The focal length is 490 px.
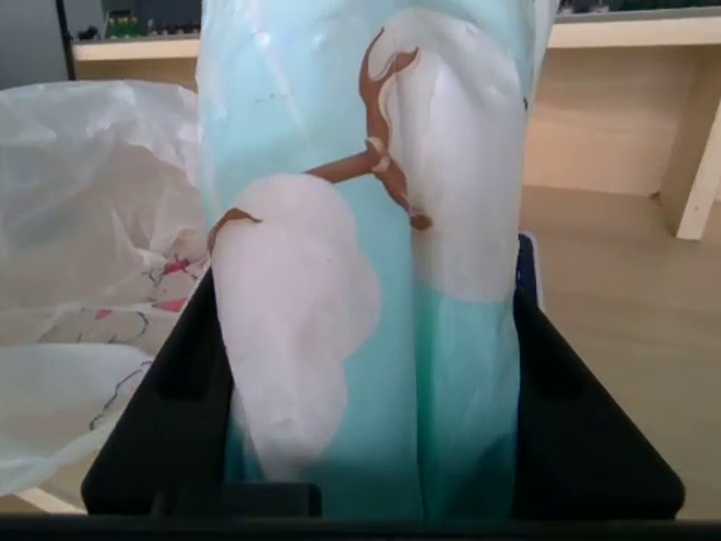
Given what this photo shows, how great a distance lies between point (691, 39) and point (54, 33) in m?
0.67

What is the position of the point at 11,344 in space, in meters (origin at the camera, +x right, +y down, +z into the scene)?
(-0.254, 0.054, 0.337)

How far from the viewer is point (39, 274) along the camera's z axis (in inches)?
15.66

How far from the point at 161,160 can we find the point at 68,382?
200 mm

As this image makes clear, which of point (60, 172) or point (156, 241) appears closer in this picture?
point (60, 172)

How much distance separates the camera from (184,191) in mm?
444

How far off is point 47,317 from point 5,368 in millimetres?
78

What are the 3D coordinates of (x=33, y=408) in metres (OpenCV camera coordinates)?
(-0.191, 0.081, 0.272)

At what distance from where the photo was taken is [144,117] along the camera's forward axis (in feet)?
1.27

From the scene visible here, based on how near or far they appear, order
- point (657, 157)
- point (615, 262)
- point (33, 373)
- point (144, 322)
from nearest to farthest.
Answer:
point (33, 373), point (144, 322), point (615, 262), point (657, 157)

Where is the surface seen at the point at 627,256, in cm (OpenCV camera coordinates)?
(22.0, -1.2, 42.9)

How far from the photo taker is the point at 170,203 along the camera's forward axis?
45.8 cm

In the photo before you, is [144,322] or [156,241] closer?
[144,322]

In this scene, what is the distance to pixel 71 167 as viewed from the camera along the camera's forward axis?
1.274 ft

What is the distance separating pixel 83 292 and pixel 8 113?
0.488 feet

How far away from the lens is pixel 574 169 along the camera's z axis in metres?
0.56

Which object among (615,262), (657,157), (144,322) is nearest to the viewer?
(144,322)

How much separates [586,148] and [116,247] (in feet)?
1.61

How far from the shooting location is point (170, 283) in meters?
0.41

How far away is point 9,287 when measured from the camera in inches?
14.91

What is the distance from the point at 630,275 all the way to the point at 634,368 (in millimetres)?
115

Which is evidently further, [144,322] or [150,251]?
[150,251]

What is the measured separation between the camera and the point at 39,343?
33.7cm
